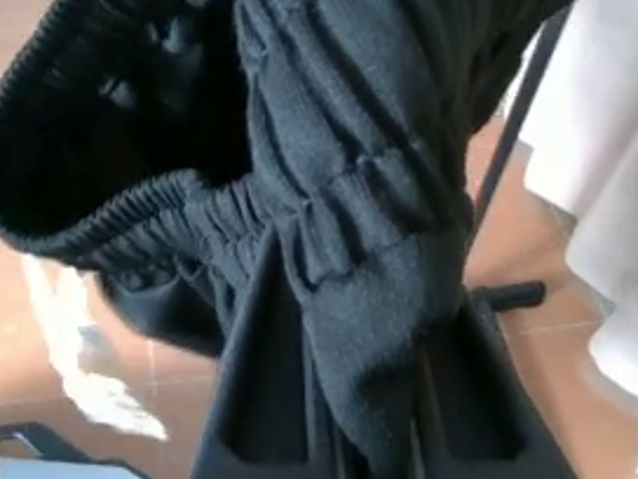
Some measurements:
farthest of point x=550, y=266 and point x=17, y=433 - Point x=550, y=266
Euclidean point x=550, y=266–point x=568, y=102 - 0.3 m
point x=594, y=123 observed depth - 1.3 m
camera-to-point x=564, y=160 distance - 1.4 m
distance from point x=594, y=123 to point x=564, y=160 - 0.1 m
point x=589, y=297 z-depth - 1.3 m
